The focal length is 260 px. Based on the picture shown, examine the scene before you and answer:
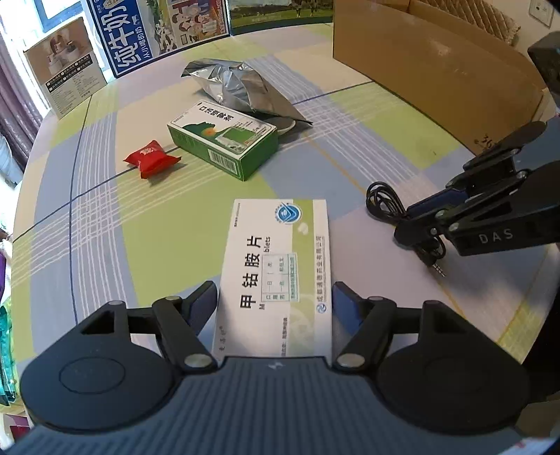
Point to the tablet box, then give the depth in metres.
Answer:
[276,276], 0.158 metres

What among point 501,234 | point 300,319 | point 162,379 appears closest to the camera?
point 162,379

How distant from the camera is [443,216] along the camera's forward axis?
143 mm

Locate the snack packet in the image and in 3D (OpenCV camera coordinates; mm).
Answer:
[151,162], at (-130, -63, 245)

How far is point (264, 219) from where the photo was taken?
0.567ft

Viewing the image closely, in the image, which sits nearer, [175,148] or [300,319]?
[300,319]

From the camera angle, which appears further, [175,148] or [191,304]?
[175,148]

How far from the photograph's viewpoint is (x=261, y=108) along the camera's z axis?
9.48 inches

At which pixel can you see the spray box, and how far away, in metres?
(224,139), 0.238 metres

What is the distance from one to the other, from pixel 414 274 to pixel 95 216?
0.316m

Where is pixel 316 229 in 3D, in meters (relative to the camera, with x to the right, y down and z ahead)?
(0.027, 0.004, 0.172)

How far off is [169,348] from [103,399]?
28 mm

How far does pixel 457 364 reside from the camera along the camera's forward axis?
0.049 m

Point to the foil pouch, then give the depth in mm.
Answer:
(242, 87), 251 mm

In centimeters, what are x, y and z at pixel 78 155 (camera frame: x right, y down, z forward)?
(-29.1, -10.0, 29.6)

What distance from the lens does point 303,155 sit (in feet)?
0.864

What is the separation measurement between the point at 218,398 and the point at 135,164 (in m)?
0.277

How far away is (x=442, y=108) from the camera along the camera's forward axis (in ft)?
0.870

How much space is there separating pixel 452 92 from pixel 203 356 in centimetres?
35.4

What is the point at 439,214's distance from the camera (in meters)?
0.148

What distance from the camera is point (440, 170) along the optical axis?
24.4cm
